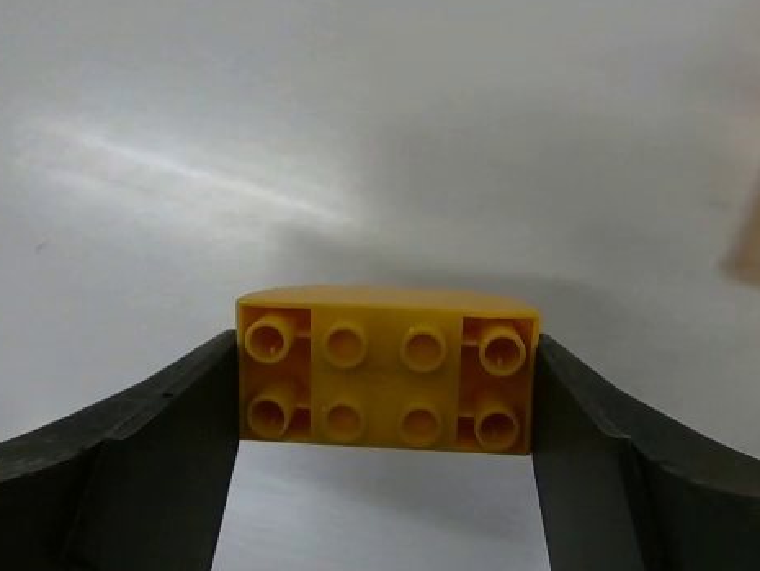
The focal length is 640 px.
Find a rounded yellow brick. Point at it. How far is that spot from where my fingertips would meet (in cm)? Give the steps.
Where the fingertips would meet: pixel (384, 348), depth ~ 14.9 cm
Rounded yellow brick: pixel (502, 352), depth ~ 13.2 cm
Forward = object depth - fingertip depth = 13.2 - 14.9 = -1.7 cm
Right of the fingertips ~ 2.5 cm
Down from the fingertips ~ -0.1 cm
Distance = sqrt(forward**2 + right**2 + down**2) = sqrt((-1.7)**2 + 2.5**2 + (-0.1)**2) = 3.0 cm
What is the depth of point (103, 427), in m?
0.088
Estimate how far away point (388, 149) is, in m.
0.206
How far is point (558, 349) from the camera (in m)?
0.129
